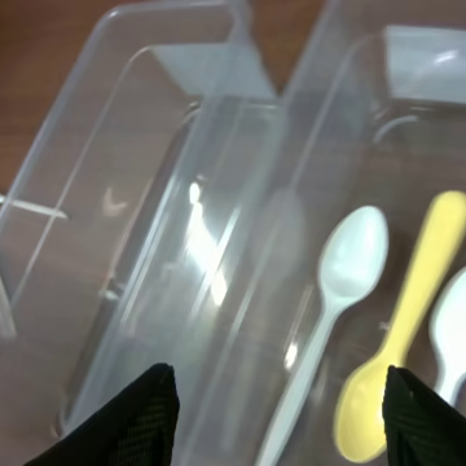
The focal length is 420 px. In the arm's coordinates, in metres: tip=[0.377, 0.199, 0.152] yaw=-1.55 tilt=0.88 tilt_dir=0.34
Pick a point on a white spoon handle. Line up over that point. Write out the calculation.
White spoon handle: pixel (297, 392)
Where the gripper would land: (382, 397)
Offset right in the image ~ -0.051 m
Offset up in the image ~ 0.003 m
Image right, in the arm's axes = (cos(yaw), sin(yaw)) = (cos(-1.55), sin(-1.55)) = (0.021, -1.000)
Image up, in the arm's axes = (-sin(yaw), cos(yaw)) = (1.000, 0.021)
Move = offset right * image right + offset up * image up = -0.051 * (0.021, -1.000) + 0.003 * (1.000, 0.021) = (0.002, 0.051) m
Target = tip + move = (0.377, 0.199) + (0.002, 0.051) = (0.379, 0.250) m
Length of the move = sqrt(0.002**2 + 0.051**2) = 0.051 m
Already lined up (within 0.02 m)? 0.051 >= 0.02, so no
